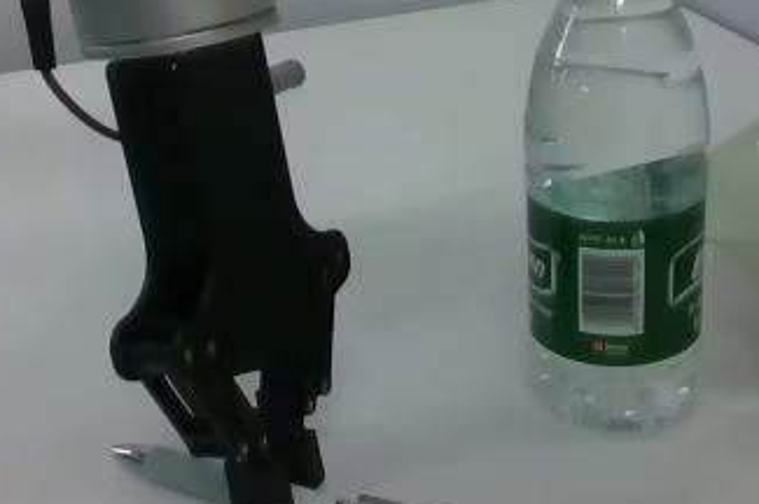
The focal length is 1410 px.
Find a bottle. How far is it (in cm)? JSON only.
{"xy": [620, 117], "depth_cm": 43.8}
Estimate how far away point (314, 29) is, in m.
0.954
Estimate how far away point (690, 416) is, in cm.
49.7
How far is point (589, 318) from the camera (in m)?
0.465
